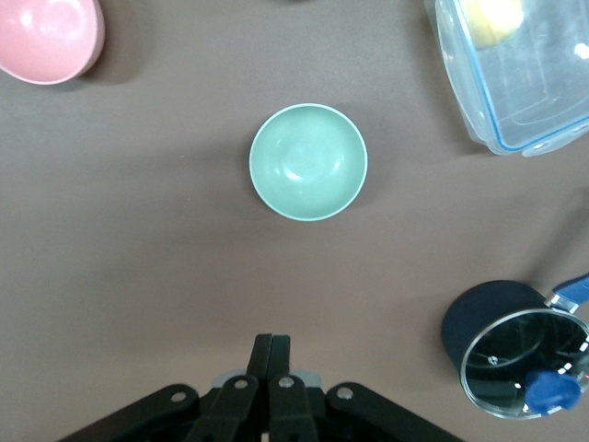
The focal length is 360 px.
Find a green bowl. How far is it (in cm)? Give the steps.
Location: (307, 156)
Edges: (249, 162), (366, 162)
Span in the image = 366 − 249 = 117 px
True span ≈ 13.5 cm
Depth = focal length × true span / span in the image = 360 × 13.5 / 117 = 41.5 cm
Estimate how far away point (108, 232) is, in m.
0.495
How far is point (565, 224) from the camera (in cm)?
48.1
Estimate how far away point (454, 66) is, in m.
0.369
